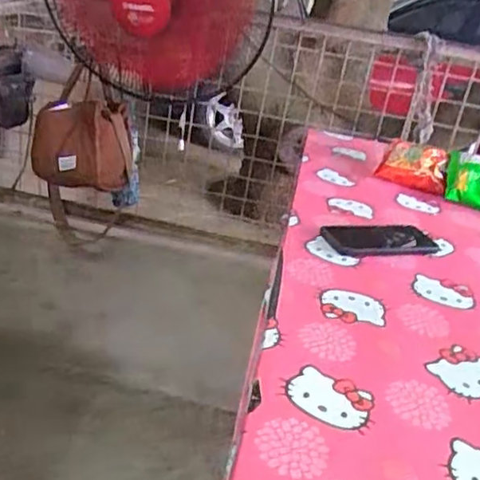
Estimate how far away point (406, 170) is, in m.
1.142
